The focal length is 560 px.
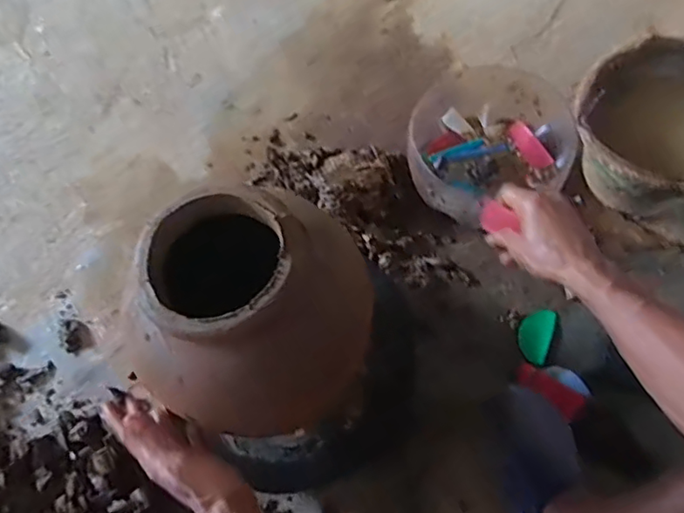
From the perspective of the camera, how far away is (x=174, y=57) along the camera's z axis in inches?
43.33

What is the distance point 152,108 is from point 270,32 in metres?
0.274

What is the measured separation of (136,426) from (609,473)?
57.1 cm

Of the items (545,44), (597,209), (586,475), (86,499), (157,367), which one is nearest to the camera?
(157,367)

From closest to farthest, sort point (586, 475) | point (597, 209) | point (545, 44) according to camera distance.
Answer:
point (586, 475), point (597, 209), point (545, 44)

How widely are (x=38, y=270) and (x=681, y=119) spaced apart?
104.1 cm

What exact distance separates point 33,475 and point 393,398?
506 millimetres

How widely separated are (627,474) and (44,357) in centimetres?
84.7

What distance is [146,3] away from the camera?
3.791ft

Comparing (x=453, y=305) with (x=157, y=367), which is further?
(x=453, y=305)

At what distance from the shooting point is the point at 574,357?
0.795 metres

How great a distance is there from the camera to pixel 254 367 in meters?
0.508

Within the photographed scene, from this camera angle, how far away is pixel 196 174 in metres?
0.986

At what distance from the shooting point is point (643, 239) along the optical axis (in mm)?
854

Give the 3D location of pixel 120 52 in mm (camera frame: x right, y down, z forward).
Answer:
(-424, -391, 1106)

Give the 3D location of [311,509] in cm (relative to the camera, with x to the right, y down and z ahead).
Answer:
(-4.1, 33.9, 74.9)

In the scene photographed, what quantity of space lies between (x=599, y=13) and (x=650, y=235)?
1.594ft

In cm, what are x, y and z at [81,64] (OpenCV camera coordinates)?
(-49.8, -36.8, 110.4)

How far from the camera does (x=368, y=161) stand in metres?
0.902

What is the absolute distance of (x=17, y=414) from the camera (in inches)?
33.16

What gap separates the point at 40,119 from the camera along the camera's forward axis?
106.3 cm

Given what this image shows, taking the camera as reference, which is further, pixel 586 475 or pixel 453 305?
pixel 453 305

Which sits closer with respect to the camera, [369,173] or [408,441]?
[408,441]
